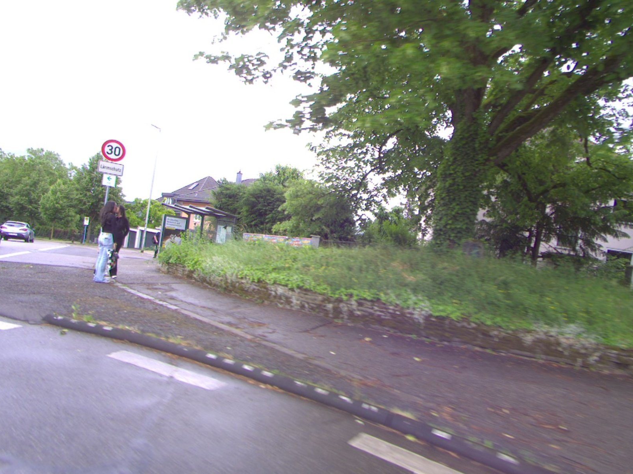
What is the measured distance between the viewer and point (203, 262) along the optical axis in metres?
9.74

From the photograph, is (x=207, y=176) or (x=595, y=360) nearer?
(x=595, y=360)

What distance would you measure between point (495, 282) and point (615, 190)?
10.1 m

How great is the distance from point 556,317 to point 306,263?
16.1 feet

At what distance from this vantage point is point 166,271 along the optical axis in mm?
11628

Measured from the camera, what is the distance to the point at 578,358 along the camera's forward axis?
18.0 feet

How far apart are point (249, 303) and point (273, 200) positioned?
39.4 feet

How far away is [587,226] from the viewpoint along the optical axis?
14.3 meters

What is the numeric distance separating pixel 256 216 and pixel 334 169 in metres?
8.30

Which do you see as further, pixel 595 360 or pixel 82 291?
pixel 82 291

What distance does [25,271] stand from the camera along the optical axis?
9077 mm

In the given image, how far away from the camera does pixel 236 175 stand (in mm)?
43829

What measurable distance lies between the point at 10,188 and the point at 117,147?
82.5 metres

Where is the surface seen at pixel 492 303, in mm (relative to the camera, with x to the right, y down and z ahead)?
(2897, 1058, 6223)

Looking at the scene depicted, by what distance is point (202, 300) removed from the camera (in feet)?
26.1

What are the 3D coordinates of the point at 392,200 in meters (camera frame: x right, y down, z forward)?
(2.99, -1.37, 15.14)

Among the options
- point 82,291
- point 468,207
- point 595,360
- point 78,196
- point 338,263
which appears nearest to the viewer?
point 595,360

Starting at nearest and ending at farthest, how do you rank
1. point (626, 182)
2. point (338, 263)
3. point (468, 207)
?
point (338, 263) < point (468, 207) < point (626, 182)

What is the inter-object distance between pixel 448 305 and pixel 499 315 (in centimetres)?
81

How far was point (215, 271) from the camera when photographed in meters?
9.19

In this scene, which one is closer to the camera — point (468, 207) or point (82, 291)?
point (82, 291)

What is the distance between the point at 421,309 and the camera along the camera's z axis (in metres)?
6.29

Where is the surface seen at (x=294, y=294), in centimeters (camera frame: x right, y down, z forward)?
(-41, 104, 740)
